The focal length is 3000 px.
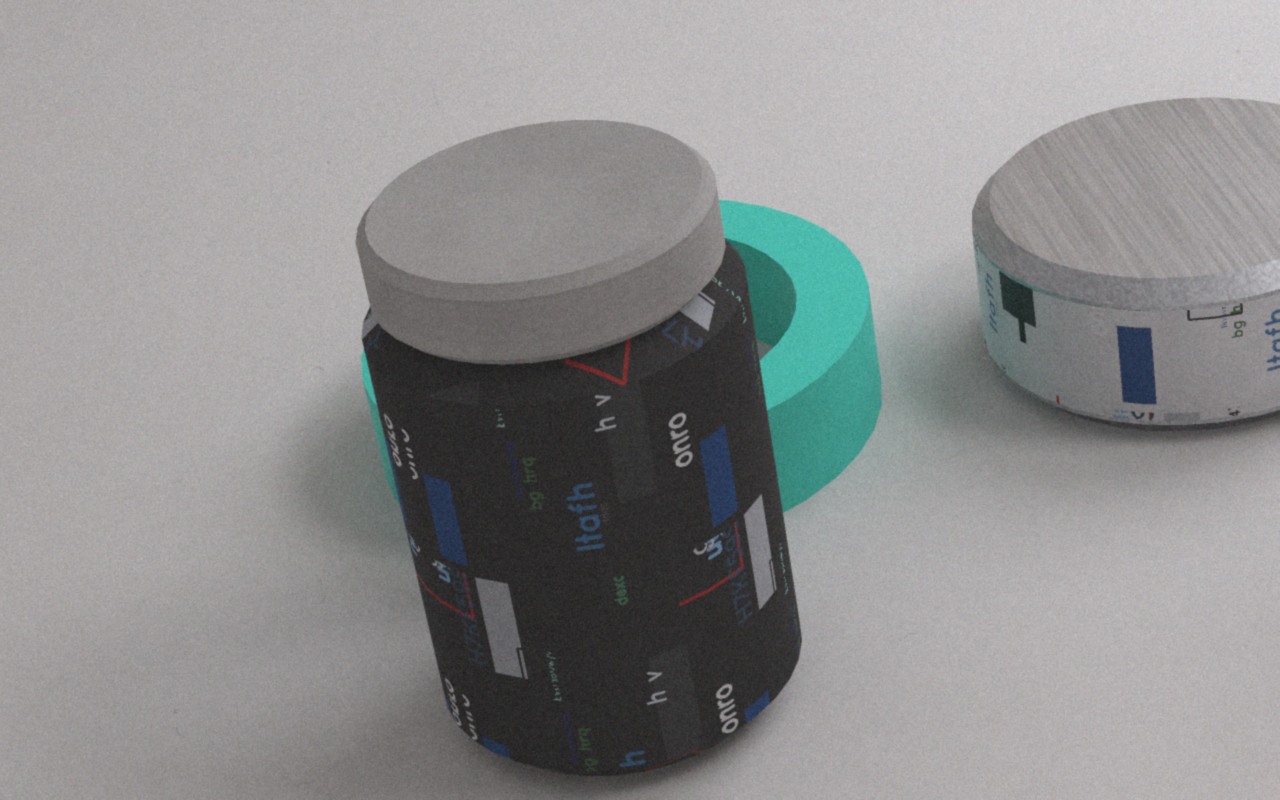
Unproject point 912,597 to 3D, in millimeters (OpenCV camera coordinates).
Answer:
(51, 37, 559)

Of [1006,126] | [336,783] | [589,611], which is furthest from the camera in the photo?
[1006,126]

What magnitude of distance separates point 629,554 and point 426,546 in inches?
1.49

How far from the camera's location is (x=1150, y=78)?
72.8 centimetres

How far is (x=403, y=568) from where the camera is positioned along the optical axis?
1.949 feet

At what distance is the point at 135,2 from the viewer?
87.0 cm

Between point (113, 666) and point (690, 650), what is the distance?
0.131m

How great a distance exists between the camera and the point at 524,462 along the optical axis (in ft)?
1.598

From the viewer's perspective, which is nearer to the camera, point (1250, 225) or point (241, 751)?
point (241, 751)

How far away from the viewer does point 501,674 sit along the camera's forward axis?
51.5 centimetres

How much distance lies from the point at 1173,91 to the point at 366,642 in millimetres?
262

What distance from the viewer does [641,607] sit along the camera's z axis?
503 millimetres

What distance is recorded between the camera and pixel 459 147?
52.0 centimetres

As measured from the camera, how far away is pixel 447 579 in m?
0.511

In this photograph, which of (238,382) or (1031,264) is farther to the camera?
(238,382)

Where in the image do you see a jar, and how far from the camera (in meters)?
(580, 444), 0.485 meters

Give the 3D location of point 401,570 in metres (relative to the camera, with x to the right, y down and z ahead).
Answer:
(-0.047, 0.034, 0.594)

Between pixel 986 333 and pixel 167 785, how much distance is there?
19.3 cm
